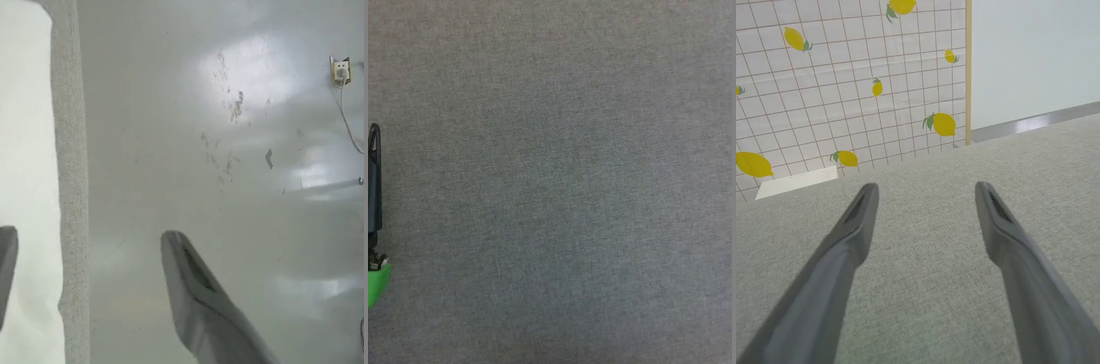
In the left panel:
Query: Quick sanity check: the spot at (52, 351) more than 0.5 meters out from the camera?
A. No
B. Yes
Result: A
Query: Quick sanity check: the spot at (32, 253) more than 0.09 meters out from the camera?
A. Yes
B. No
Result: A
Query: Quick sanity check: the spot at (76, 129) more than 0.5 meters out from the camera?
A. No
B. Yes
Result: A
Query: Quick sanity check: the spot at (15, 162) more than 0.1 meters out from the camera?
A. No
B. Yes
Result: B
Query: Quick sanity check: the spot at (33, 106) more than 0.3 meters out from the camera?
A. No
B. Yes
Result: A
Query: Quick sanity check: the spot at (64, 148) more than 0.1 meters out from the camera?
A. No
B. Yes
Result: B
